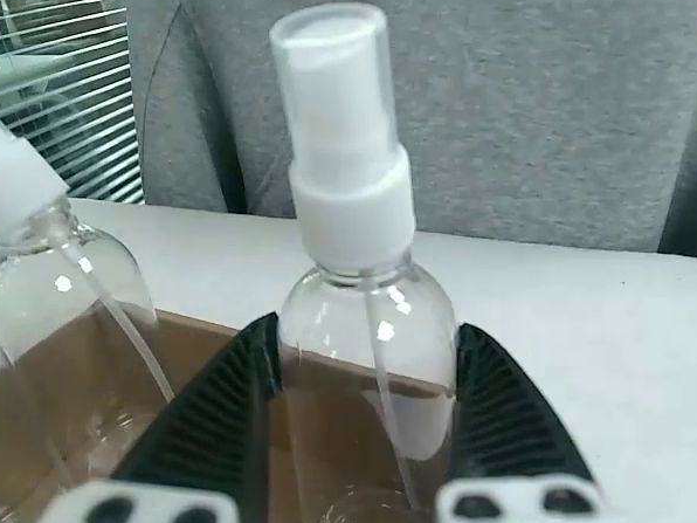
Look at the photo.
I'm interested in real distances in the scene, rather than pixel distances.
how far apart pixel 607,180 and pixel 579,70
~7.6 centimeters
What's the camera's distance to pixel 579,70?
~31.0 centimeters
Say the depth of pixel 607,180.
~34.3 centimeters
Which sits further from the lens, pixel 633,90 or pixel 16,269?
Pixel 633,90
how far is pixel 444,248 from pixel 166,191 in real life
~26.7 centimeters
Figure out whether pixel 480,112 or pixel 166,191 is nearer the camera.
Pixel 480,112
